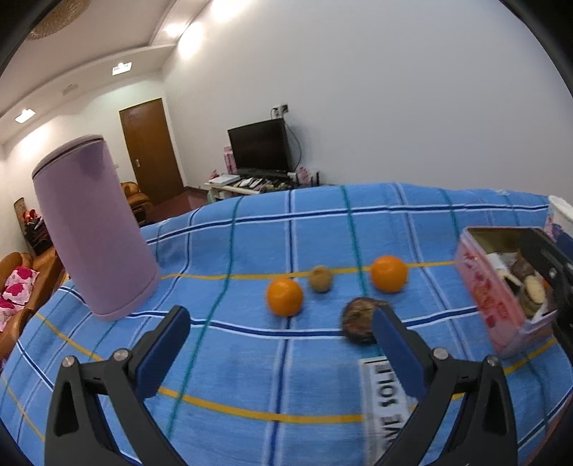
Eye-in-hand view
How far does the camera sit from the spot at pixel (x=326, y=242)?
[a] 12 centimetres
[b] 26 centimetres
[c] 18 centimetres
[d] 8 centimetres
[b] 26 centimetres
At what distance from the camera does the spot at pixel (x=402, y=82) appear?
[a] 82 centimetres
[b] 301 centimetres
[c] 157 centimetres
[a] 82 centimetres
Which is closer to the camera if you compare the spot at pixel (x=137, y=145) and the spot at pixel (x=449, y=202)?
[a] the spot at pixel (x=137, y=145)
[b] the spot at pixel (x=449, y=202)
[b] the spot at pixel (x=449, y=202)
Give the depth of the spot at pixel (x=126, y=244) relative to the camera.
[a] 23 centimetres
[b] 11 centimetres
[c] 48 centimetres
[a] 23 centimetres
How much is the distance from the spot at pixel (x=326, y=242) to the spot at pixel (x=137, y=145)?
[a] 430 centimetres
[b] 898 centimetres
[a] 430 centimetres
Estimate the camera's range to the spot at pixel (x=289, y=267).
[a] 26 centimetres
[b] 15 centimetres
[a] 26 centimetres
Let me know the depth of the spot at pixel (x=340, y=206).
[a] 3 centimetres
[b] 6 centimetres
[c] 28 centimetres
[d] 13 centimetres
[c] 28 centimetres
